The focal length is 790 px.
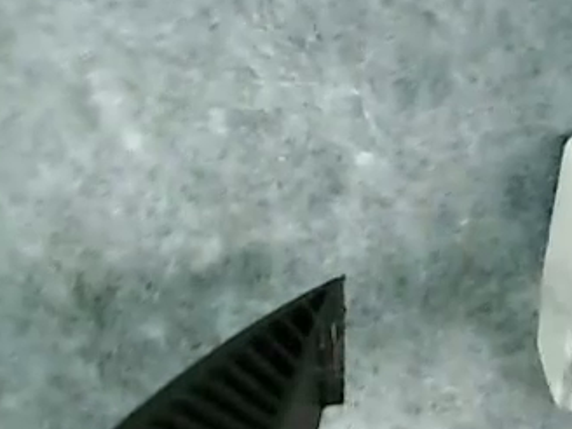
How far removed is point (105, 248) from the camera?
0.148m

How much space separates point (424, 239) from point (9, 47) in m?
0.076

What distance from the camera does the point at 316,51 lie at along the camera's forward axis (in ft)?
0.412

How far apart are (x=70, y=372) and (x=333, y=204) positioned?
0.215 ft

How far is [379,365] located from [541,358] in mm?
33

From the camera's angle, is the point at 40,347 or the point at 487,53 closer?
the point at 487,53

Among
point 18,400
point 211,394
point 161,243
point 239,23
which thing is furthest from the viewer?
point 18,400

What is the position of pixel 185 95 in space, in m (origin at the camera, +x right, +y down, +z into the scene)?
(-0.016, -0.020, 0.131)

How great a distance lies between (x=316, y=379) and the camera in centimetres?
11.9

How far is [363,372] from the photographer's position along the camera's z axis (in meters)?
0.160

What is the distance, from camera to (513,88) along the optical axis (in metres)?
0.126

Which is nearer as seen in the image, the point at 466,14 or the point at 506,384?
the point at 466,14

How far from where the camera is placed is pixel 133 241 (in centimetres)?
14.7

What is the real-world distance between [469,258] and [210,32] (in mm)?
62

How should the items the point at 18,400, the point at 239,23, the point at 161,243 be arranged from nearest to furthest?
the point at 239,23 → the point at 161,243 → the point at 18,400

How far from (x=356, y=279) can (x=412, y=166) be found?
0.026 m

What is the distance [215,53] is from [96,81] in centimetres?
2.0

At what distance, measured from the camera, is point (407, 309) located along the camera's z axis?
0.495 ft

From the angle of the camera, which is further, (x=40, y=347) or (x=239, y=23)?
(x=40, y=347)

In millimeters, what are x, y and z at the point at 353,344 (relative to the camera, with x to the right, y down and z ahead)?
(13, 26, 156)

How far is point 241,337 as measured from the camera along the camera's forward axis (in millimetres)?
114

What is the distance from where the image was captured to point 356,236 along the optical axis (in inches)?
5.63

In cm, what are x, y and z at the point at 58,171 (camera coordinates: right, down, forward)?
(-3.9, -0.7, 14.1)
